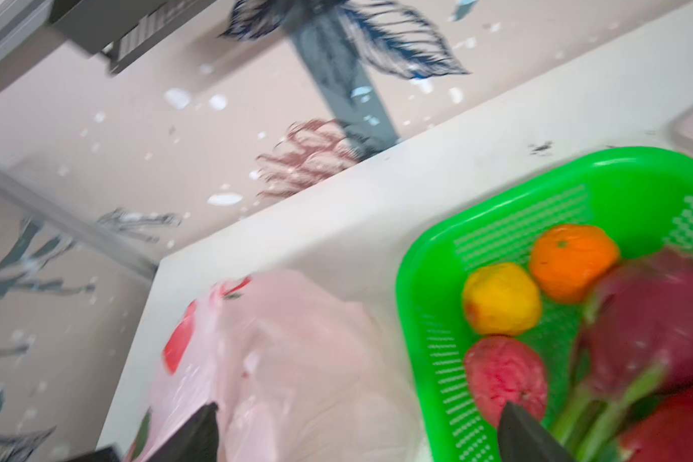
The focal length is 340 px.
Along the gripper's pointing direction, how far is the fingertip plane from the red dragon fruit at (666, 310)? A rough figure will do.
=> 5 inches
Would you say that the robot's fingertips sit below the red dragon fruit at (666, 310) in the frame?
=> yes
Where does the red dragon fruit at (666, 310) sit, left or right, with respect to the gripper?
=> right
